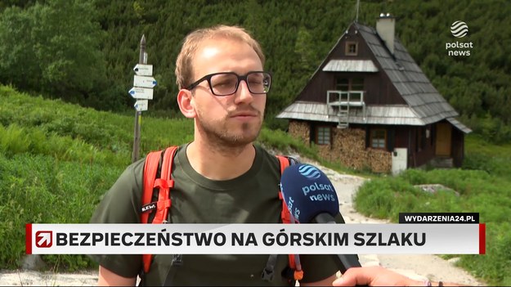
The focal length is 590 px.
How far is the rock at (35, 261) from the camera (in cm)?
535.9
